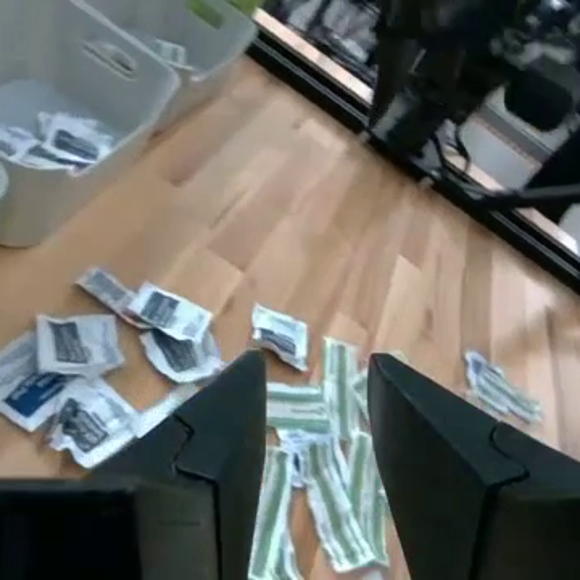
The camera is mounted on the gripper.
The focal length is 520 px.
**Question:** Robot, how far up or down in your own frame do you need to shift to line up with the green-white strip sachet at 295,403 (cm)? Roughly is fine.
**Answer:** down by 15

**Question:** Determine the axial distance between the fingertips and the green-white strip sachet at 295,403. Measure in cm. Roughly is fine.
**Answer:** 23

